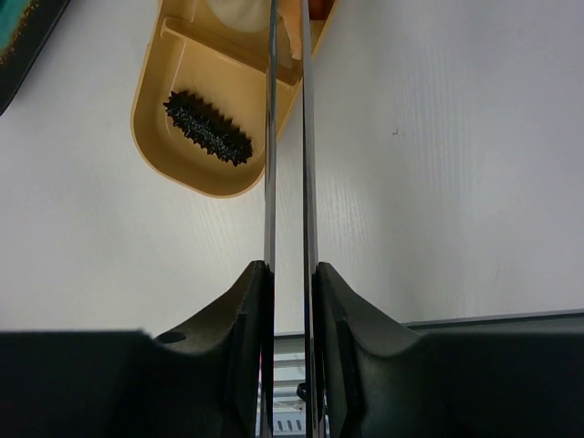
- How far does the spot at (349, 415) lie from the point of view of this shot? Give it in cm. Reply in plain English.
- Relative to the camera, the spot at (349, 415) sits at a depth of 6.7 centimeters.
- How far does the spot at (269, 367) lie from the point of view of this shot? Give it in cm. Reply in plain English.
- Relative to the camera, the spot at (269, 367) sits at a depth of 12.7 centimeters.
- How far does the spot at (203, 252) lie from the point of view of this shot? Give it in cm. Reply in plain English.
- Relative to the camera, the spot at (203, 252) sits at a depth of 33.8 centimeters.
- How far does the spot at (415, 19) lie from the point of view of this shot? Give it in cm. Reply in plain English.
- Relative to the camera, the spot at (415, 19) sits at a depth of 24.5 centimeters.
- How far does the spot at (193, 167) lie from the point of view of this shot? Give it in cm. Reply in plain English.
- Relative to the camera, the spot at (193, 167) sits at a depth of 28.9 centimeters.
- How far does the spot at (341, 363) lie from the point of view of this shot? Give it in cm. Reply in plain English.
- Relative to the camera, the spot at (341, 363) sits at a depth of 7.4 centimeters.
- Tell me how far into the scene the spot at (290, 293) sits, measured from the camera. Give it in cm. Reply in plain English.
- The camera sees the spot at (290, 293) at a depth of 34.8 centimeters.
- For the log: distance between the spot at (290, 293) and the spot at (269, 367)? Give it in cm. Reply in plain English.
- The distance from the spot at (290, 293) to the spot at (269, 367) is 22.2 centimeters.
